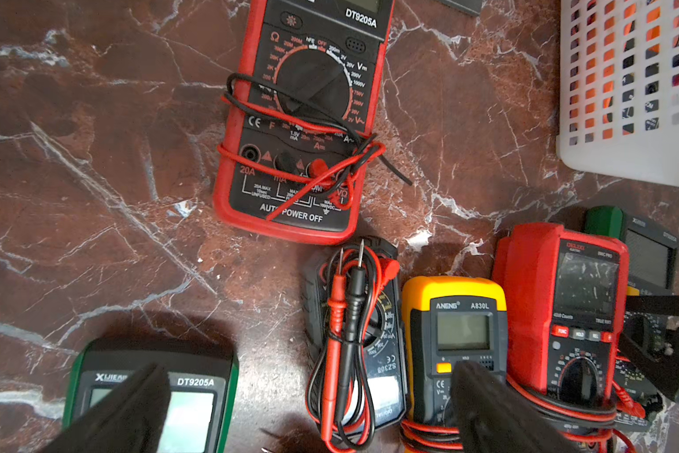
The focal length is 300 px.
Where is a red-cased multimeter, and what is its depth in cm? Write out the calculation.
Location: (561, 272)
Edges: (507, 305), (622, 324)
Span in the image = sqrt((622 - 507)^2 + (324 - 305)^2) = 117 px
Physical span ≈ 8.6 cm
Depth = focal length * physical span / span in the image = 300 * 8.6 / 117 = 22.1 cm
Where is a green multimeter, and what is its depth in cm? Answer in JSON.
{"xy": [200, 373], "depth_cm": 16.8}
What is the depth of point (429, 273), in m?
0.235
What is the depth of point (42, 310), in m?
0.170
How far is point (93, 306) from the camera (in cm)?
17.7
